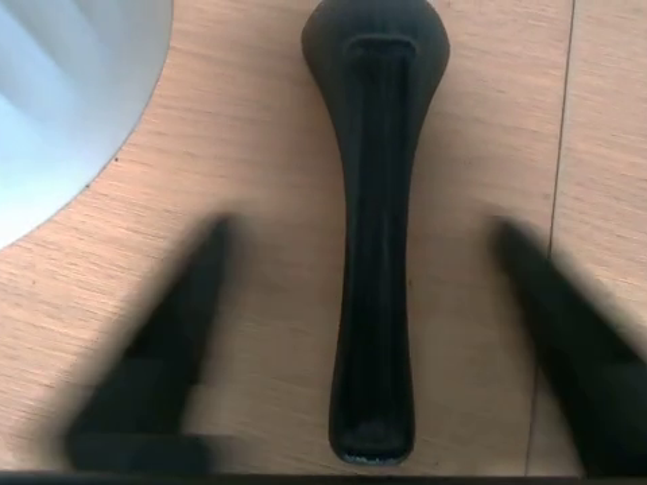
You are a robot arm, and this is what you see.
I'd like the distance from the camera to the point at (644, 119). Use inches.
5.5

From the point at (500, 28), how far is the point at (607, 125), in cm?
4.8

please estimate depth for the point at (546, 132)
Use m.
0.141

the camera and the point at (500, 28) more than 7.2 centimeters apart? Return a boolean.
True

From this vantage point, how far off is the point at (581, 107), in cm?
14.1

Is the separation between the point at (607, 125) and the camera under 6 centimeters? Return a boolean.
False

